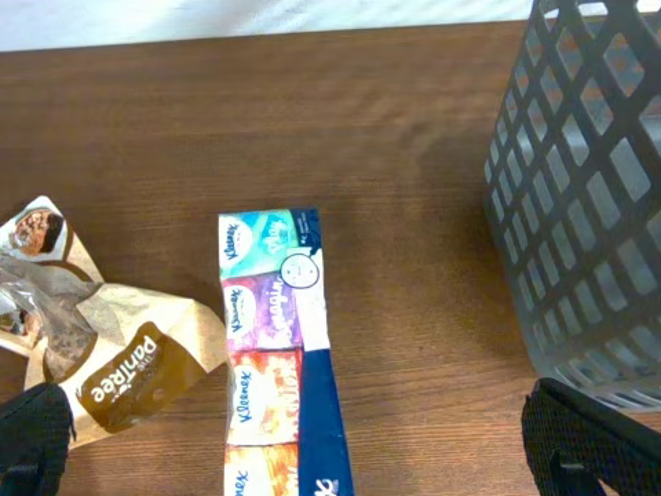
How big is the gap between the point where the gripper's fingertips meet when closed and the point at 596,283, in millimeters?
189

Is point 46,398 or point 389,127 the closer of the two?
point 46,398

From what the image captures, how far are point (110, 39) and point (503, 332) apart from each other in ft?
1.69

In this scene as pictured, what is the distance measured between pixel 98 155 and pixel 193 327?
0.739ft

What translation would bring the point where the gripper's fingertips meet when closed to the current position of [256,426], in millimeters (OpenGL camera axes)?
(-37, -69, -162)

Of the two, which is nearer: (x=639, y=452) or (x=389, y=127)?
(x=639, y=452)

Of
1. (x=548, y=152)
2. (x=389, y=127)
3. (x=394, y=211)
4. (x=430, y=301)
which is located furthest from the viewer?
(x=389, y=127)

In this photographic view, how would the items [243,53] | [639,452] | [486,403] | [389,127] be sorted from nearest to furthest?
[639,452]
[486,403]
[389,127]
[243,53]

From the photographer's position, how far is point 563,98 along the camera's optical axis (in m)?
0.23

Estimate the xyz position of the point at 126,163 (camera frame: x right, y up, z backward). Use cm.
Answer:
(-19.8, 8.2, -42.2)

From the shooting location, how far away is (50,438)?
0.08 meters

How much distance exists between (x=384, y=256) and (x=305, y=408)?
0.16 metres

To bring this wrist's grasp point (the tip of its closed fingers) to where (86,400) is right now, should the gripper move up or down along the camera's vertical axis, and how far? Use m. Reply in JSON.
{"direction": "down", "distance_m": 0.062}

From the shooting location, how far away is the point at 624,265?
20.1 centimetres

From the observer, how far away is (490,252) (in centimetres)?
38.3

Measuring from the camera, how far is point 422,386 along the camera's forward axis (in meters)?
0.33

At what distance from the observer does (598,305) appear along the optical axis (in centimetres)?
22.7

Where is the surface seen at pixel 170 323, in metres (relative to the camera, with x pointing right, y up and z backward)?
(-0.116, -0.054, -0.316)

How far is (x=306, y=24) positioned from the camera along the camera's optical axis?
0.51 meters

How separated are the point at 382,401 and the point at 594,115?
0.732 ft

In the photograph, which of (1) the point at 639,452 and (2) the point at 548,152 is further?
(2) the point at 548,152

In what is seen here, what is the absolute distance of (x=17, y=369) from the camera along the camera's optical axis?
12.90 inches

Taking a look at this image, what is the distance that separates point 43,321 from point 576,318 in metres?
0.33

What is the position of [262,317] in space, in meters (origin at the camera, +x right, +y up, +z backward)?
(-0.044, -0.045, -0.286)

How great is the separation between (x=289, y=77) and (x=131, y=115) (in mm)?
171

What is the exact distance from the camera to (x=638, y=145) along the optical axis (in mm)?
180

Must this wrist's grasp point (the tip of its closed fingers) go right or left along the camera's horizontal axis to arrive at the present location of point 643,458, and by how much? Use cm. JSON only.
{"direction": "right", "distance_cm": 5.2}
